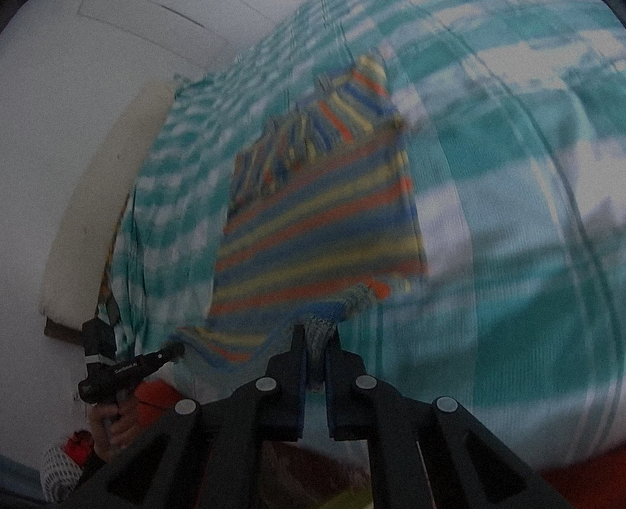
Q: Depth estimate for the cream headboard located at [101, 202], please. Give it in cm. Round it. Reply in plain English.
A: From where the picture was taken, the cream headboard located at [101, 202] is about 87 cm away.
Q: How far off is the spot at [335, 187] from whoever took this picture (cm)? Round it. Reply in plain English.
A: In camera coordinates, the spot at [335, 187] has a depth of 25 cm.
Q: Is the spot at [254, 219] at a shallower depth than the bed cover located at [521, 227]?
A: nope
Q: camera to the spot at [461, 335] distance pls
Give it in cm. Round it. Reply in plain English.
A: The depth of the spot at [461, 335] is 13 cm.
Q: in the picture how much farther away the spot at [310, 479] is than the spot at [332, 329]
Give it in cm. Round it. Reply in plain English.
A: Behind the spot at [332, 329], at a greater camera distance, sits the spot at [310, 479], by 46 cm.
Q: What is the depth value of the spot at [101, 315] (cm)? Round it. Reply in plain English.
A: The spot at [101, 315] appears at a camera distance of 72 cm.
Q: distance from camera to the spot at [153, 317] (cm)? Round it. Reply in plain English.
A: Along the camera's viewing axis, the spot at [153, 317] is 57 cm out.
